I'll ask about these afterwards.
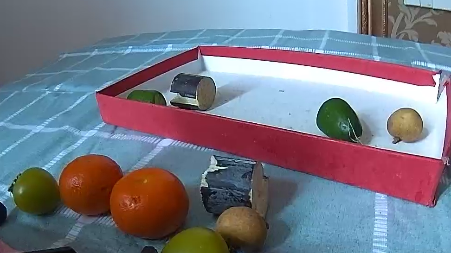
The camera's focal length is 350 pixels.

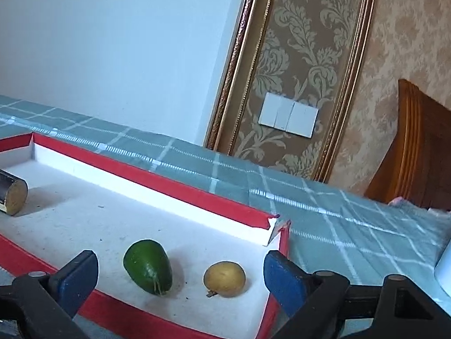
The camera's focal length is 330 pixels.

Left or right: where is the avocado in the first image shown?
right

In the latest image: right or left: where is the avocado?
left

